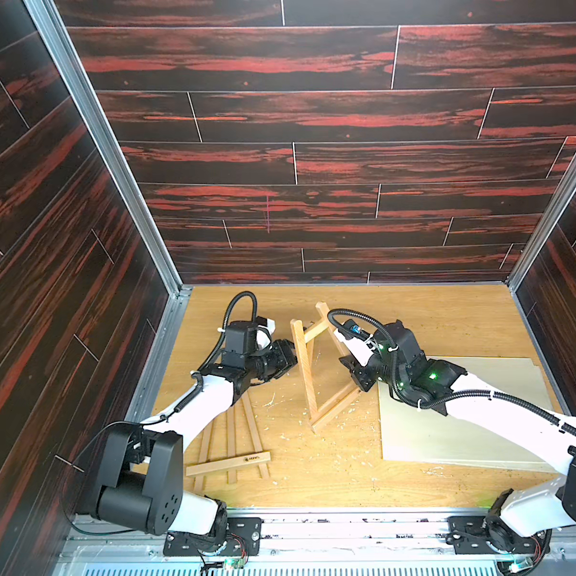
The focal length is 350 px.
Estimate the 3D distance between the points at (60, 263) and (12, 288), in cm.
13.4
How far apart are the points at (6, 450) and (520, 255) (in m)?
1.379
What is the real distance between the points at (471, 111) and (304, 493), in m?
0.960
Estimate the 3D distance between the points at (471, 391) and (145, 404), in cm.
84.8
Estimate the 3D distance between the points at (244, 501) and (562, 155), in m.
1.157
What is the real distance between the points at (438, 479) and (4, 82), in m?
1.159
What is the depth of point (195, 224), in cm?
104.6
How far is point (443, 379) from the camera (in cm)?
57.3
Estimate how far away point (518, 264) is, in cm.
116.5
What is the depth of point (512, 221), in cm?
105.6
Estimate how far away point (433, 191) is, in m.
0.965
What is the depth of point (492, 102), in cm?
79.3
